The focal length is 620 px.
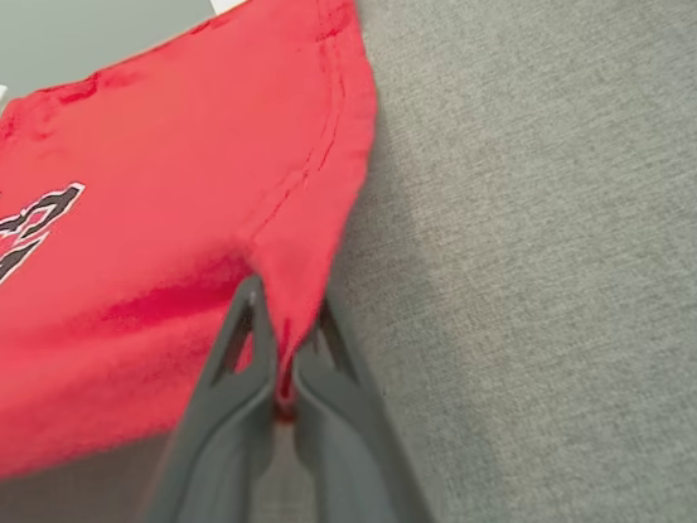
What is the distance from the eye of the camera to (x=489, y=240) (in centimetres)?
18.5

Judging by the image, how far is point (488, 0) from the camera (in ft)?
0.86

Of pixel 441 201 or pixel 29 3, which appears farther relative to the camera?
pixel 29 3

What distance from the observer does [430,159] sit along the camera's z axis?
0.701 ft

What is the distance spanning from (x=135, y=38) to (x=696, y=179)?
0.62 m

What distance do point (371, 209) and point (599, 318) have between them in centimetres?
7.7

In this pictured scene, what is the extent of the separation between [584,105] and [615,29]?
3.8 centimetres

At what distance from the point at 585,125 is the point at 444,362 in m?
0.09

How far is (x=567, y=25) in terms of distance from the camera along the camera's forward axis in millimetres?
233

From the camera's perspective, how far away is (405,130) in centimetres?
22.7

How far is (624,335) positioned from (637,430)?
23 mm

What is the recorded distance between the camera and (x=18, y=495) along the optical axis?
0.629 ft

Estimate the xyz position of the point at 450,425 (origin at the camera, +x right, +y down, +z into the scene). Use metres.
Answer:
(0.024, 0.040, 0.159)

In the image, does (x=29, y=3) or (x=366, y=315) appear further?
(x=29, y=3)

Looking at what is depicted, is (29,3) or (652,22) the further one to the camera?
(29,3)

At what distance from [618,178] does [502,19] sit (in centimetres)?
9.8

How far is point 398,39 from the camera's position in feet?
0.88

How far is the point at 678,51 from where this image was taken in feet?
0.68

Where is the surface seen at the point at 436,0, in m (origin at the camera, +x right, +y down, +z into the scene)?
(0.039, -0.116, 0.278)

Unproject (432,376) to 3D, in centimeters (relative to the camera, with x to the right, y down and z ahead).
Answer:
(2.1, 3.0, 16.7)

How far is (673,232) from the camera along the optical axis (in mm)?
169
